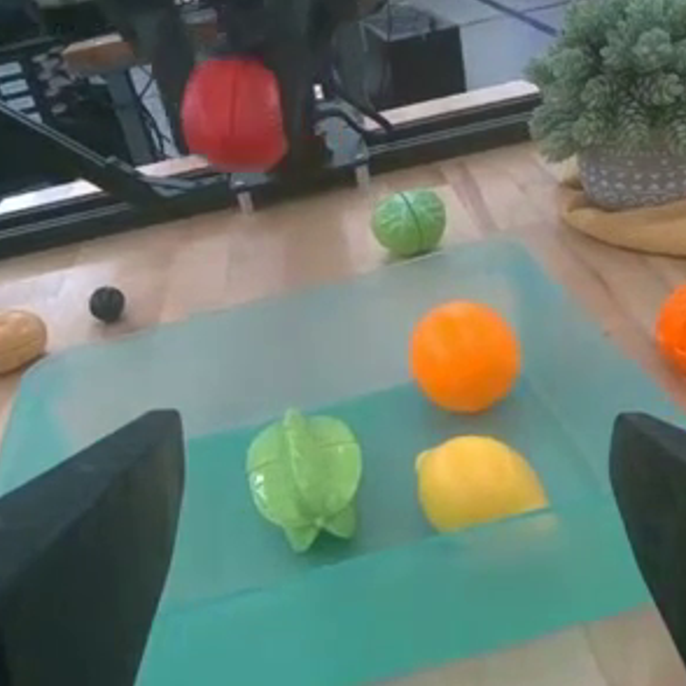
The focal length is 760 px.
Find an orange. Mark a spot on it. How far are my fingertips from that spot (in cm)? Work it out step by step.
Where the fingertips would meet: pixel (409, 455), depth ≈ 10.9 cm
Orange: pixel (467, 355), depth ≈ 35.5 cm
Ahead = object depth - fingertip depth = 35.5 - 10.9 = 24.6 cm
Right of the fingertips ≈ 5.1 cm
Down from the fingertips ≈ -0.5 cm
Distance = √(ahead² + right² + down²) = √(24.6² + 5.1² + (-0.5)²) = 25.1 cm
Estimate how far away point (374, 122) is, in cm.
71.2
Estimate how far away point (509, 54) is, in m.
3.516
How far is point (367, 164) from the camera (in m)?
0.661
